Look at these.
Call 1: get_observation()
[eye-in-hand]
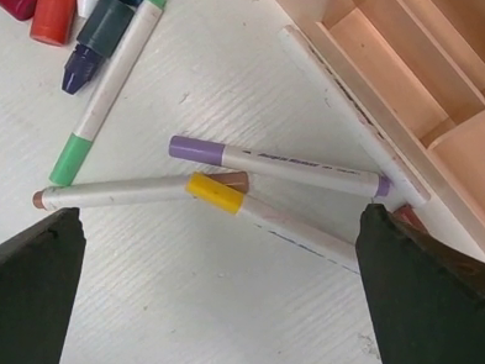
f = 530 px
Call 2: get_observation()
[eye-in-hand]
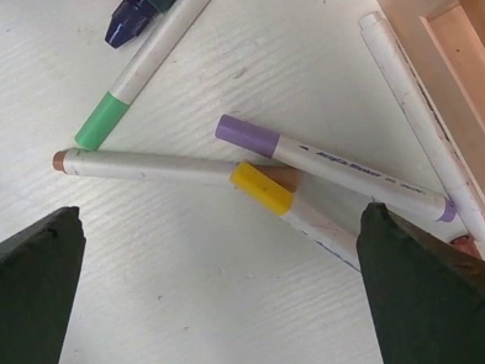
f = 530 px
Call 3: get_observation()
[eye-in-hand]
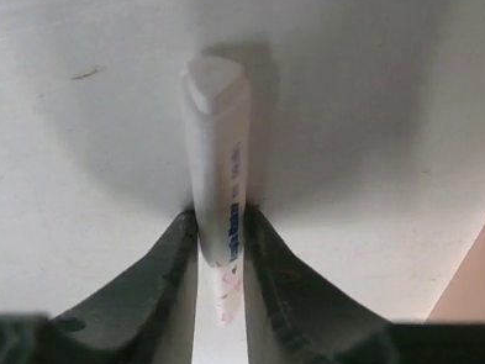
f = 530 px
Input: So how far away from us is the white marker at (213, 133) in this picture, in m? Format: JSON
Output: {"estimate_m": 0.108}
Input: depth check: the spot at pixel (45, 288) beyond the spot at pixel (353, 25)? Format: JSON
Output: {"estimate": true}
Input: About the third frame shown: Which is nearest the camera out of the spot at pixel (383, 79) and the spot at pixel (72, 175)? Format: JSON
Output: {"estimate": "spot at pixel (383, 79)"}
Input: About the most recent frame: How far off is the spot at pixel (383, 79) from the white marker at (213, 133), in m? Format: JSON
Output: {"estimate_m": 0.035}
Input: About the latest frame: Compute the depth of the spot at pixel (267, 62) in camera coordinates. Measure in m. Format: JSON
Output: {"estimate_m": 0.101}
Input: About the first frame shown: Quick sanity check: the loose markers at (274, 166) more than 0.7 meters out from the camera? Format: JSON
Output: {"estimate": false}
